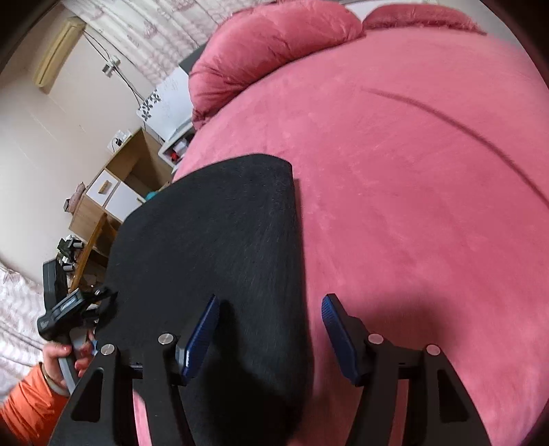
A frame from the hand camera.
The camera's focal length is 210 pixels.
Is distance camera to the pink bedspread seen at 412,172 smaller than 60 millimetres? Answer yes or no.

No

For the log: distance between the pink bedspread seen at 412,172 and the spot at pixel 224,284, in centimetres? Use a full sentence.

Going straight from the pink bedspread seen at 412,172 to the spot at pixel 224,284 covers 17.0 centimetres.

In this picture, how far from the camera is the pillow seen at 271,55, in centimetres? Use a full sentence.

In this image, the depth of the pillow seen at 271,55 is roughly 60.9 centimetres.

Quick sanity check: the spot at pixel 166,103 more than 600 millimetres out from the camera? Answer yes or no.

Yes

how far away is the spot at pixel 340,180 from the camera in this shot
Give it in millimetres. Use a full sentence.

The z-distance from the camera to the spot at pixel 340,180 is 176 millimetres.

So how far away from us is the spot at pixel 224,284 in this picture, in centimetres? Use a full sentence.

The spot at pixel 224,284 appears at a camera distance of 13.6 centimetres.

